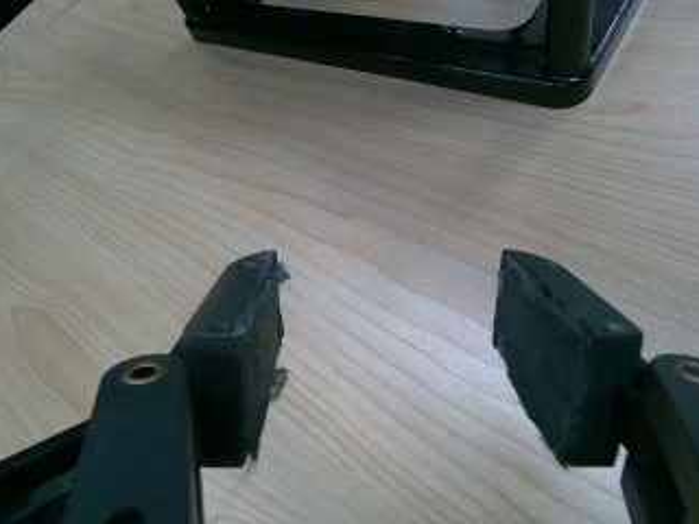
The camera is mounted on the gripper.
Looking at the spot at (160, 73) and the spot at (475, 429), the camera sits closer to the spot at (475, 429).
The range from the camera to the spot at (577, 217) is 178 mm.
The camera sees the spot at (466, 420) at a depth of 158 mm.
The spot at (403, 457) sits 158 mm from the camera.
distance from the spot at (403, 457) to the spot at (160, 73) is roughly 297 mm
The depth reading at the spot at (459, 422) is 158 mm.
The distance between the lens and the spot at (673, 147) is 179 mm.
